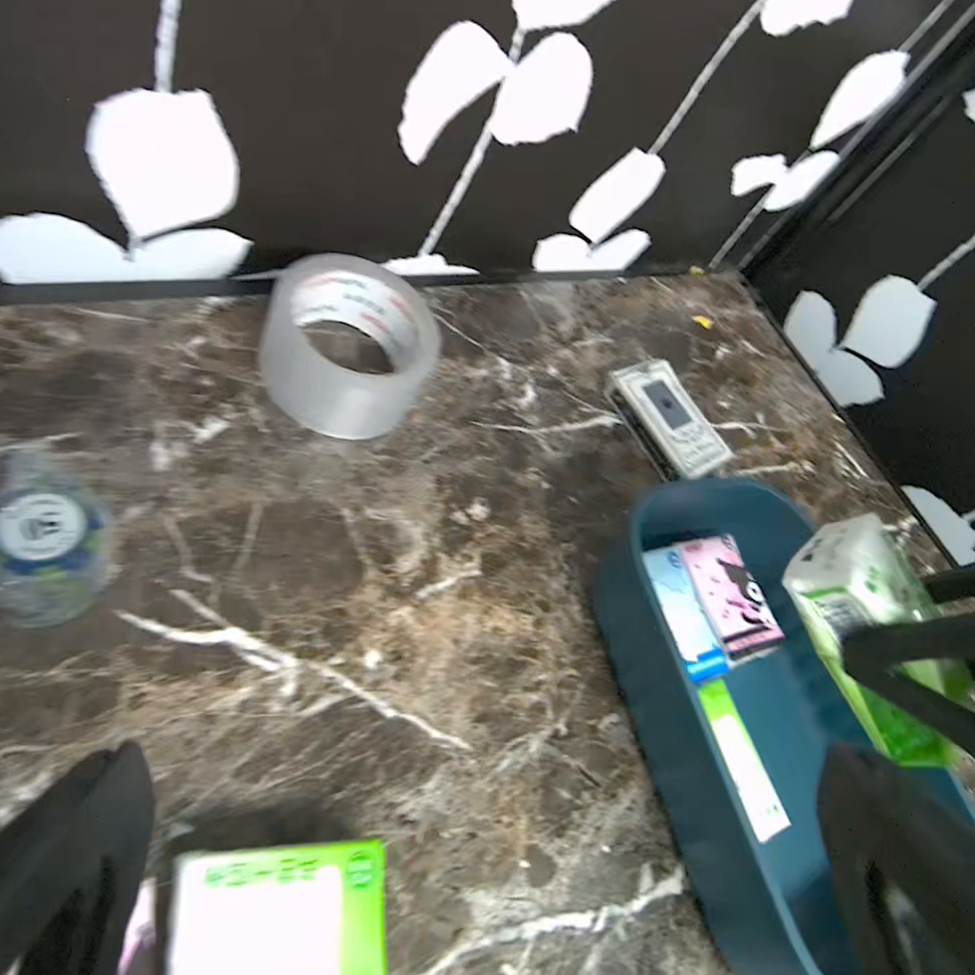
**Q: how far are the fingertips from the green pack near (280, 929) (centimetres)?**
20.2

**To get my fingers lined up with the blue-white label, which way and how far do I move sideways (centimetres)?**
left 16.9

**Fingertips to the white-and-green pocket tissue pack near (859, 587): how far (centimetres)?**
19.3

**Along the gripper's forward direction, how far do the fingertips have left to the blue-white label (centimetres)?**
13.8

